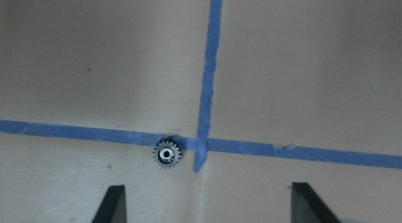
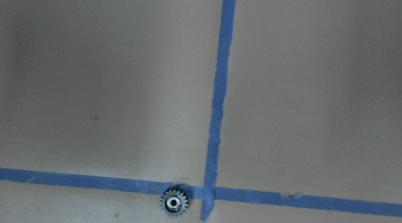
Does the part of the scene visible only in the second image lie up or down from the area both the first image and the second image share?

up

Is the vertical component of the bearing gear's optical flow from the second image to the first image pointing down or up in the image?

up

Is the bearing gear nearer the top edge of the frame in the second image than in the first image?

no

